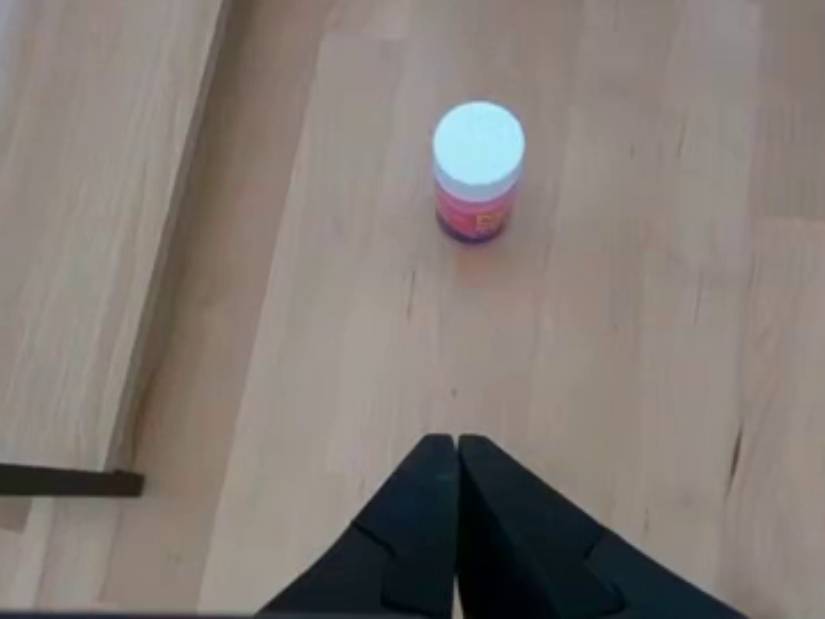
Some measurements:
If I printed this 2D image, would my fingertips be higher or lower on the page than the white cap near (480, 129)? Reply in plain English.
The fingertips are lower in the 2D image.
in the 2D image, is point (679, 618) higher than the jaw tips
No.
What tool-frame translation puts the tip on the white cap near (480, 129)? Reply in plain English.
2.9 centimeters right, 3.3 centimeters up and 23.2 centimeters forward in the gripper frame.
